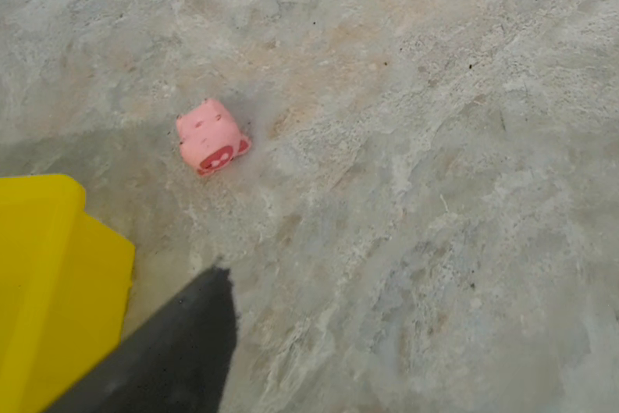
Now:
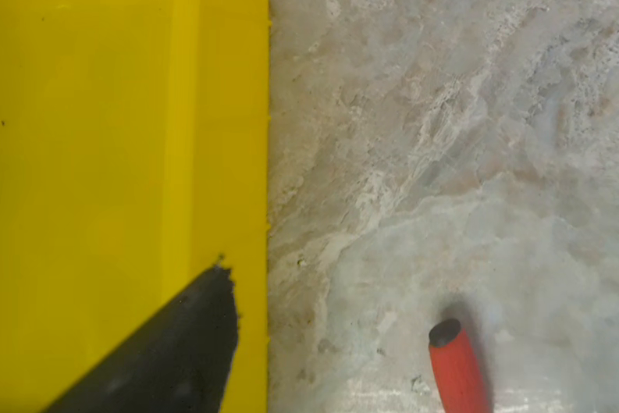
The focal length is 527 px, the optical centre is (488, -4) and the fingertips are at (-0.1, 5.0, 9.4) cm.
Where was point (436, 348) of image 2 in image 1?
out of view
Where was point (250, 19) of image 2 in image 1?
[112, 277]
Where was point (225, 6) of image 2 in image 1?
[90, 257]
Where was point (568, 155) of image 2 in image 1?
[410, 380]
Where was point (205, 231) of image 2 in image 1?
out of view
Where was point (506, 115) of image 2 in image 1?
[352, 346]
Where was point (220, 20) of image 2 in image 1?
[81, 269]
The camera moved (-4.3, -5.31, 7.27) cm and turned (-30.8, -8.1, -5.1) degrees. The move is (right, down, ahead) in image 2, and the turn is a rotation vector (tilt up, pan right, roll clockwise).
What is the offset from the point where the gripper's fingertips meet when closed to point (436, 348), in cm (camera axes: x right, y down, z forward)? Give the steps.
Match in image 1: out of view, so can't triangulate
Depth by eye ≈ 22.2 cm
Right of the camera ≈ -2.1 cm
Down from the camera ≈ 13.9 cm
From the fingertips = (right, down, depth) - fingertips = (-2.1, 13.9, 22.2) - (-0.1, 5.0, 9.4) = (-2.0, 8.9, 12.8) cm
Between the fingers? no
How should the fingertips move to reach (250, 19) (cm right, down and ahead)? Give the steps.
Match in image 1: (112, 277)
Lens distortion: small, but non-square pixels can throw off triangulation
Depth by eye ≈ 23.9 cm
Right of the camera ≈ -10.7 cm
Down from the camera ≈ 0.9 cm
From the fingertips = (right, down, depth) - fingertips = (-10.7, 0.9, 23.9) - (-0.1, 5.0, 9.4) = (-10.6, -4.1, 14.5) cm
Between the fingers? no
